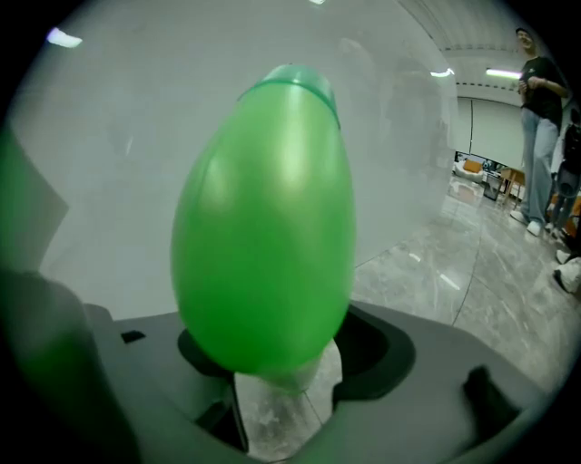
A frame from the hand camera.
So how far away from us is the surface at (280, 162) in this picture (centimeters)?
Around 11 centimeters.

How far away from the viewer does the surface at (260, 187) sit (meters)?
Around 0.11 meters.

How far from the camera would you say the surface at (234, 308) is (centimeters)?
Around 10 centimeters.

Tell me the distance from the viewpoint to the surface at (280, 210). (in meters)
Around 0.11 meters.

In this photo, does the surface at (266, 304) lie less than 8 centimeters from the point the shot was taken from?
No.

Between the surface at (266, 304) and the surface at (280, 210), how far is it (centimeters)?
Around 8 centimeters.

